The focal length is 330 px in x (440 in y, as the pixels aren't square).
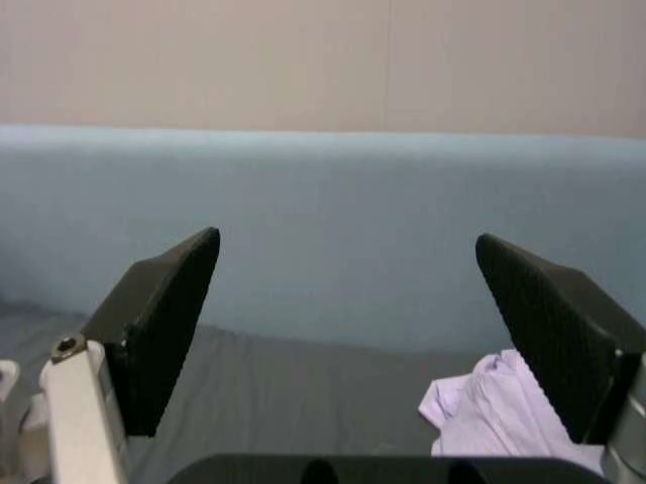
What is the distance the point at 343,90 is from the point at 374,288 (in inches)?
14.95

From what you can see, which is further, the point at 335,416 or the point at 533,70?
the point at 533,70

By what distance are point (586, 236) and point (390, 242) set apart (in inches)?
16.17

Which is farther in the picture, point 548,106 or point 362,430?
point 548,106

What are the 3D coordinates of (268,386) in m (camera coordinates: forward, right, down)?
(0.625, -0.099, 0.202)

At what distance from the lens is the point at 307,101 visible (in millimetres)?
842

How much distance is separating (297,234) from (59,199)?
65.8cm

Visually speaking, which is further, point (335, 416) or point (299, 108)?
point (299, 108)

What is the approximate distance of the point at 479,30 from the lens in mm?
747

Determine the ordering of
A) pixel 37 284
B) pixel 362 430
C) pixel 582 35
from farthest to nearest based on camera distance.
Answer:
pixel 37 284 > pixel 582 35 > pixel 362 430

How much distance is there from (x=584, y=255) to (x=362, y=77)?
1.896 feet

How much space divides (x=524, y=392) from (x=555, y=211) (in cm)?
41.0

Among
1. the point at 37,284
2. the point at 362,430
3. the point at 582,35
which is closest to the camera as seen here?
the point at 362,430

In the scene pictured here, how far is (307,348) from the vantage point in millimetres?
760

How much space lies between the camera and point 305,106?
84.6 cm

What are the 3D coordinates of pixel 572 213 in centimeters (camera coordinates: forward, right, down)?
(68.8, 53.3, -5.2)

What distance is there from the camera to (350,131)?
0.846 meters

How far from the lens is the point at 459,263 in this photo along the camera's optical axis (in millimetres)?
744

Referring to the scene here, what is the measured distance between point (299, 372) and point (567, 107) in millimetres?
764

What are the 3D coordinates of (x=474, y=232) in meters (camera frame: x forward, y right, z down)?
(0.726, 0.342, -0.022)

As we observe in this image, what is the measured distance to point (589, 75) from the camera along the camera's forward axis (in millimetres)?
736

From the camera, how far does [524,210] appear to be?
0.701m

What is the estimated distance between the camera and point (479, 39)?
2.465 ft
